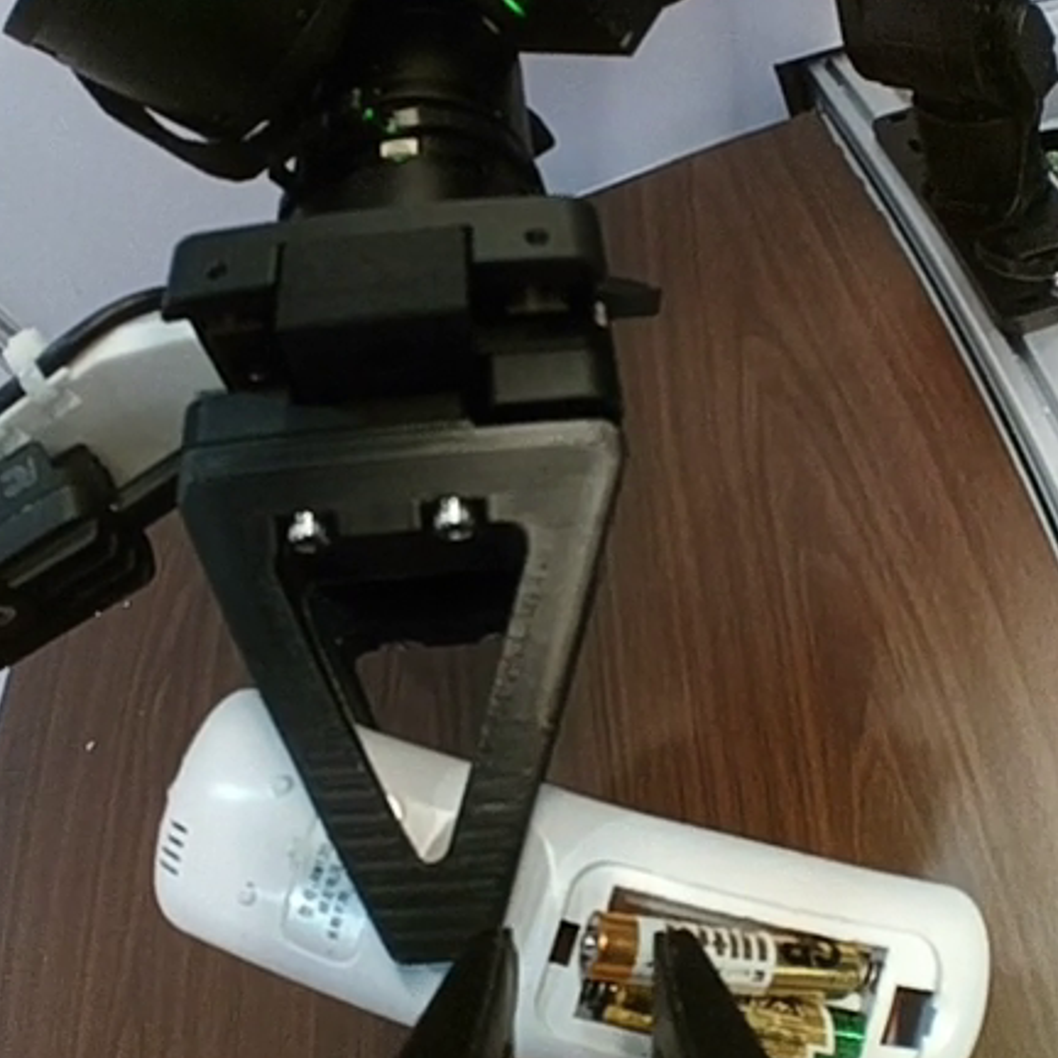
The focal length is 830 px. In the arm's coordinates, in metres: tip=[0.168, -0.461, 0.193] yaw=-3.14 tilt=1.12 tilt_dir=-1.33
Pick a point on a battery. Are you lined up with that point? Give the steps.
Battery: at (757, 958)
Spot straight below the gripper: (640, 978)
Offset right in the image ≈ 0.016 m
Offset up in the image ≈ 0.002 m
Image right, in the arm's axes = (cos(yaw), sin(yaw)) = (cos(-3.14), sin(-3.14)) = (-1.000, -0.002)
Image up, in the arm's axes = (-sin(yaw), cos(yaw)) = (0.002, -1.000)
Move = offset right × image right + offset up × image up = 0.016 × (-1.000, -0.002) + 0.002 × (0.002, -1.000) = (-0.016, -0.002) m
New position = tip + move = (0.168, -0.461) + (-0.016, -0.002) = (0.152, -0.463) m
Length of the move = √((-0.016)² + (-0.002)²) = 0.016 m
Lined up (within 0.02 m)? 0.016 < 0.02, so yes
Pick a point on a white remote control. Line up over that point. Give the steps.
White remote control: at (855, 971)
Spot straight below the gripper: (640, 978)
Offset right in the image ≈ 0.029 m
Offset up in the image ≈ -0.001 m
Image right, in the arm's axes = (cos(yaw), sin(yaw)) = (cos(-3.14), sin(-3.14)) = (-1.000, -0.002)
Image up, in the arm's axes = (-sin(yaw), cos(yaw)) = (0.002, -1.000)
Move = offset right × image right + offset up × image up = 0.029 × (-1.000, -0.002) + (-0.001) × (0.002, -1.000) = (-0.029, 0.001) m
New position = tip + move = (0.168, -0.461) + (-0.029, 0.001) = (0.139, -0.460) m
Length of the move = √((-0.029)² + 0.001²) = 0.029 m
Already lined up (within 0.02 m)? 0.029 ≥ 0.02, so no
